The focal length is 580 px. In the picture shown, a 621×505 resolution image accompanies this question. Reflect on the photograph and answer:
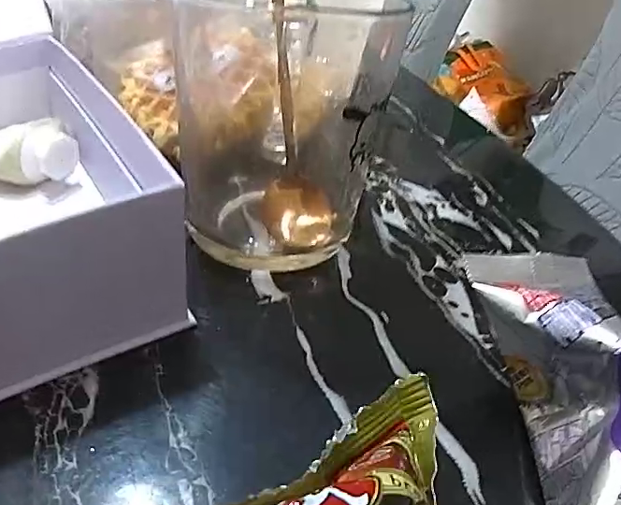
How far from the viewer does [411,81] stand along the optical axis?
46.6 centimetres

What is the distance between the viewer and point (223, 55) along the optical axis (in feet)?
0.58

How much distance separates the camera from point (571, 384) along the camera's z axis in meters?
0.16

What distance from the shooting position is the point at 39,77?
12.64 inches

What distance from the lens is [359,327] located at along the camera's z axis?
21.5cm

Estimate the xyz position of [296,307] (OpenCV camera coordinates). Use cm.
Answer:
(-0.6, 2.1, 22.1)

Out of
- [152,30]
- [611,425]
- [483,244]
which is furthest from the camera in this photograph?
[152,30]

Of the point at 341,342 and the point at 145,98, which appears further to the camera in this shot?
the point at 145,98

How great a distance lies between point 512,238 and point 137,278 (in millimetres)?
190

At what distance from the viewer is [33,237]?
0.492ft

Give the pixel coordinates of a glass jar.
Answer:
[286,126]

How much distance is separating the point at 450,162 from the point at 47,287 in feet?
0.84

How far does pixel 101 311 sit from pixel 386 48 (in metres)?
0.13

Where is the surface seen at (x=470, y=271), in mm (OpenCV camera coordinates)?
(50, 5, 177)

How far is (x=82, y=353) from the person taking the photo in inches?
7.14

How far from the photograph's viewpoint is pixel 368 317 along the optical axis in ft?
0.72

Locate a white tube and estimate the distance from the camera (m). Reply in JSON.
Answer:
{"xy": [20, 160], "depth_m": 0.255}

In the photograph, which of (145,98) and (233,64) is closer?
(233,64)

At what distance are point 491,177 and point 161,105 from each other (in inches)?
7.67
